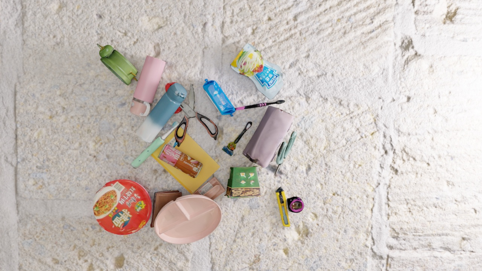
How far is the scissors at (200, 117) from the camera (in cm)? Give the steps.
Opposite edges: (192, 84), (178, 146)
Actual span across the line of sight ~ 21.5 cm
Span in the image = sqrt((192 - 178)**2 + (146 - 84)**2) = 64 px
Focal length ~ 350 px
Distance from the camera = focal length * actual span / span in the image = 350 * 21.5 / 64 = 117.6 cm
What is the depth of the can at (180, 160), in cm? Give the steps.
Opposite edges: (162, 150), (199, 171)
Actual span across the line of sight ~ 14.7 cm
Span in the image = sqrt((199 - 162)**2 + (171 - 150)**2) = 43 px
Distance from the camera = focal length * actual span / span in the image = 350 * 14.7 / 43 = 119.7 cm
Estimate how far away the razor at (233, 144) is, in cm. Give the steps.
Opposite edges: (249, 121), (227, 154)
Actual span across the line of sight ~ 13.9 cm
Span in the image = sqrt((249 - 227)**2 + (154 - 121)**2) = 40 px
Distance from the camera = focal length * actual span / span in the image = 350 * 13.9 / 40 = 121.6 cm
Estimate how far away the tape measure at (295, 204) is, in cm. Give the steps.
Opposite edges: (287, 204), (304, 204)
Actual span across the line of sight ~ 5.9 cm
Span in the image = 304 - 287 = 17 px
Distance from the camera = focal length * actual span / span in the image = 350 * 5.9 / 17 = 121.5 cm
